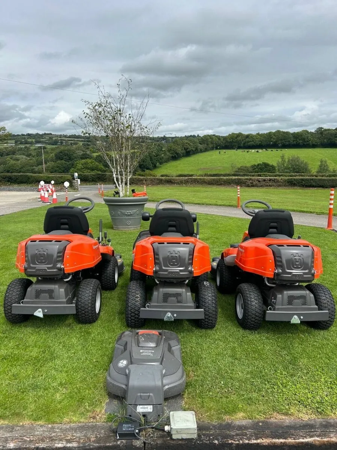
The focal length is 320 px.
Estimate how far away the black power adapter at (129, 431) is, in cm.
216.2
